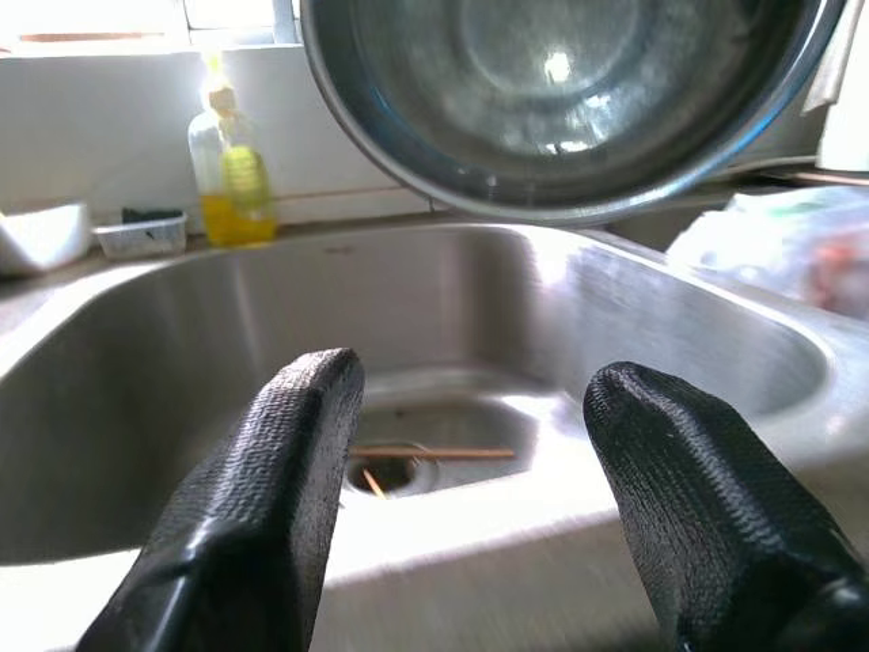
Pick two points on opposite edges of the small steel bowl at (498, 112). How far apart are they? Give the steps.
Physical span ≈ 12.8 cm
Edge pixels: (333, 112), (778, 112)
Apparent span = 778 - 333 = 445 px
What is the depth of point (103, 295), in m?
0.43
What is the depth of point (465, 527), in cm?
15.5
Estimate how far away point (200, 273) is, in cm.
53.1
